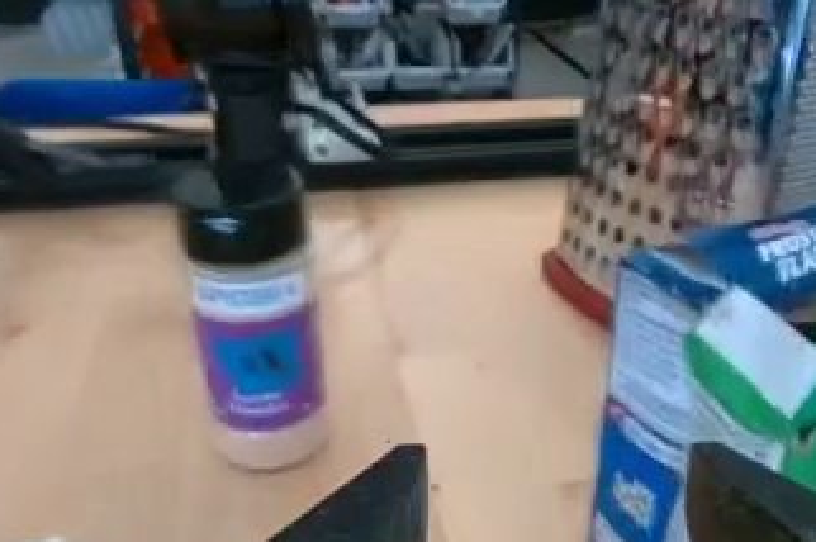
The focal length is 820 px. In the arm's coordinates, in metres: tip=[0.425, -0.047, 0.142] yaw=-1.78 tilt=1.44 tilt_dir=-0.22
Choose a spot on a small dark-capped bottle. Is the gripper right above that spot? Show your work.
Small dark-capped bottle: pixel (257, 345)
Where the gripper would land: below the image
Offset right in the image ≈ -0.087 m
Offset up in the image ≈ 0.165 m
Image right, in the arm's axes = (cos(yaw), sin(yaw)) = (cos(-1.78), sin(-1.78)) = (-0.208, -0.978)
Image up, in the arm's axes = (-sin(yaw), cos(yaw)) = (0.978, -0.208)
Move = offset right × image right + offset up × image up = -0.087 × (-0.208, -0.978) + 0.165 × (0.978, -0.208) = (0.179, 0.051) m
Target = tip + move = (0.425, -0.047) + (0.179, 0.051) = (0.604, 0.004) m
Distance to move = √(0.179² + 0.051²) = 0.186 m
Lined up (within 0.02 m)? 0.186 ≥ 0.02, so no
